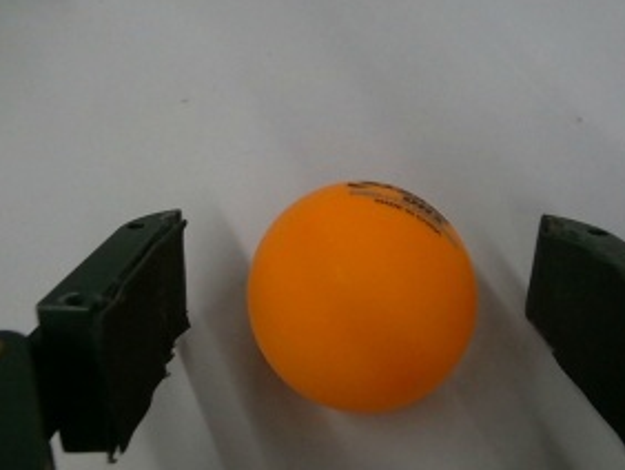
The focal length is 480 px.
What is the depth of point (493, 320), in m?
0.105
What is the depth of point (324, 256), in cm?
7.4
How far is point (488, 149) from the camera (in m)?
0.123
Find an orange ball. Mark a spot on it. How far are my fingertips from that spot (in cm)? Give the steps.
Where the fingertips would meet: pixel (347, 231), depth ≈ 11.2 cm
Orange ball: pixel (360, 280), depth ≈ 7.2 cm
Ahead = object depth - fingertip depth = 7.2 - 11.2 = -4.0 cm
Right of the fingertips ≈ -0.1 cm
Down from the fingertips ≈ 0.5 cm
Straight-line distance = √(ahead² + right² + down²) = √((-4.0)² + (-0.1)² + 0.5²) = 4.0 cm
